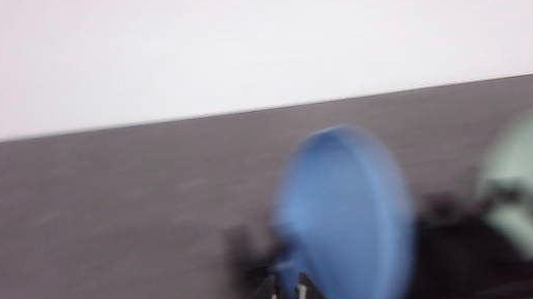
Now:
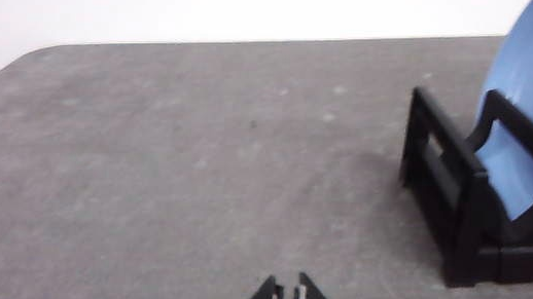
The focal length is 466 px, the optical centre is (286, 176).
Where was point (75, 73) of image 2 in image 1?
out of view
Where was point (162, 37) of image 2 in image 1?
[15, 134]
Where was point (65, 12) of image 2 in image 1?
out of view
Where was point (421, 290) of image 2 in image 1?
out of view
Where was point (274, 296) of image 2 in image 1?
on the gripper
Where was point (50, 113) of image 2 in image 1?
out of view
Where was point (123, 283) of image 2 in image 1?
out of view
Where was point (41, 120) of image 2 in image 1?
out of view
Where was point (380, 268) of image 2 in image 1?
out of view
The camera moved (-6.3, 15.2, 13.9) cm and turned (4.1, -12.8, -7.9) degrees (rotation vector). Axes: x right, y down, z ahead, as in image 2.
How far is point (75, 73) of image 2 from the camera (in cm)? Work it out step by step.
In image 1: out of view, so can't triangulate
Depth ≈ 61.2 cm
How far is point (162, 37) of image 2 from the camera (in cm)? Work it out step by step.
In image 1: (15, 134)
Lens distortion: small
Corrected for the turn = (15, 134) rotated by (-4.1, 12.8, 7.9) degrees = (146, 143)
Disparity in y = 143 - 37 = 106 px
Pixels from centre = 143 - 176 = -33 px
Depth = (focal length * move down - pixels from centre * move ahead) / disparity = (466 * 15.2 - (-33) * 13.9) / 106 = (7083.2 - (-458.7)) / 106 = 7541.9 / 106 = 71.1 cm
